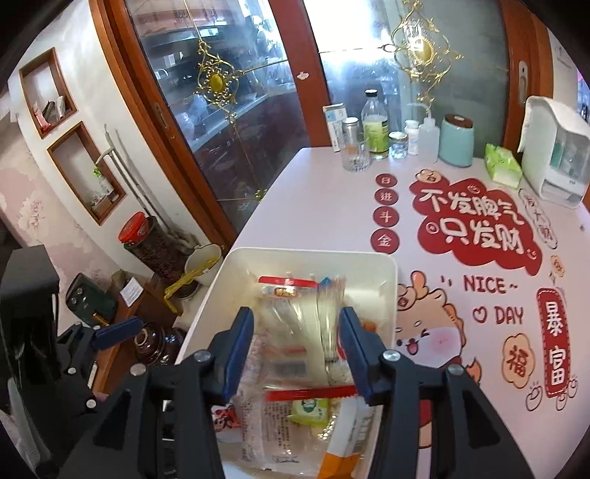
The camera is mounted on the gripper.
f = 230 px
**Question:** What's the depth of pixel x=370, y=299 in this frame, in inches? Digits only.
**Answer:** 13

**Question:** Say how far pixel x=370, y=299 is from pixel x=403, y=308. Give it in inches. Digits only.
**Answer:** 2

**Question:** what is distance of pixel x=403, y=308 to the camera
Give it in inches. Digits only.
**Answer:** 12

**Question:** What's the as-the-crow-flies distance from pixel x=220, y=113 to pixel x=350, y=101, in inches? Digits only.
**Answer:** 20

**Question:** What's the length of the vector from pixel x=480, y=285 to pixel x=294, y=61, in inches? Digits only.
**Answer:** 28

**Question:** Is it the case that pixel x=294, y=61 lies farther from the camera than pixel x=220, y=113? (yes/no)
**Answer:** No

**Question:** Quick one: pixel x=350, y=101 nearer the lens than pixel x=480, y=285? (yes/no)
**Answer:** No

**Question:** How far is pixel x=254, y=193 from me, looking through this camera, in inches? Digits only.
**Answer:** 41

